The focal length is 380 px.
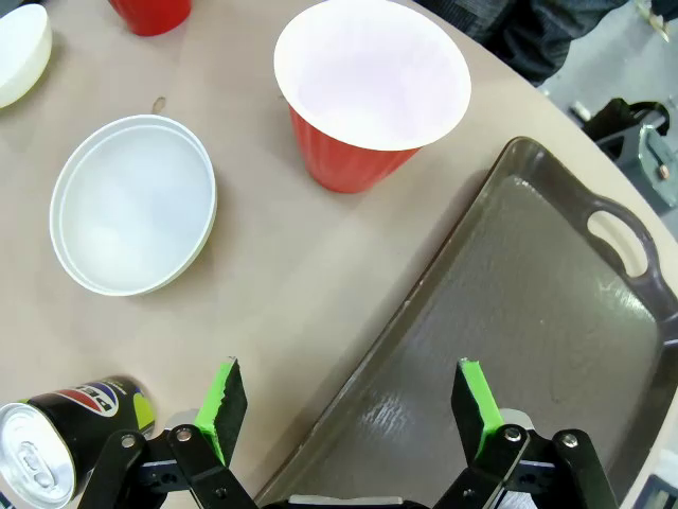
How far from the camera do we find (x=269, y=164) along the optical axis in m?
0.263

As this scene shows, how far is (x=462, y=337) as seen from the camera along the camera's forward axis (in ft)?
0.850

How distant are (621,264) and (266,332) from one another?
0.313 meters

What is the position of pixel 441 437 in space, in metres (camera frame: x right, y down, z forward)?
(0.068, 0.122, 0.246)

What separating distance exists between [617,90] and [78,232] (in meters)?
2.186

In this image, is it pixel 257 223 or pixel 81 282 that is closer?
pixel 81 282

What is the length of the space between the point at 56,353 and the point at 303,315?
188 millimetres

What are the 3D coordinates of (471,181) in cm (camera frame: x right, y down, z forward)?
(9.9, -6.3, 28.3)

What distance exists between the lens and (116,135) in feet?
0.700

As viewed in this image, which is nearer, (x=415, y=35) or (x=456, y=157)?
(x=415, y=35)

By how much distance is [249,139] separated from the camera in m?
0.265

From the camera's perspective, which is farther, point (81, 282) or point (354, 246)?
point (354, 246)

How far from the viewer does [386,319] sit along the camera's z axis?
25.7 cm

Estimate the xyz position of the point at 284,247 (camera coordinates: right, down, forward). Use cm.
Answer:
(-4.0, -1.0, 25.5)

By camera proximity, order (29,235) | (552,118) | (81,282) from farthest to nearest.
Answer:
(552,118)
(29,235)
(81,282)

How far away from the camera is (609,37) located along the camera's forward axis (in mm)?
1368

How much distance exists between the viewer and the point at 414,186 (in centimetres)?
27.5

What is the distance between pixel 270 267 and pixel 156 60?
0.673 ft

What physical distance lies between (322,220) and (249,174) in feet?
0.201

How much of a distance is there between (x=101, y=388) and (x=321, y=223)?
0.581ft

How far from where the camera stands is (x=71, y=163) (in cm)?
19.9

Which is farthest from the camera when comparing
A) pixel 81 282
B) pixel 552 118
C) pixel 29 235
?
pixel 552 118

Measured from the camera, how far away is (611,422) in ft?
0.872
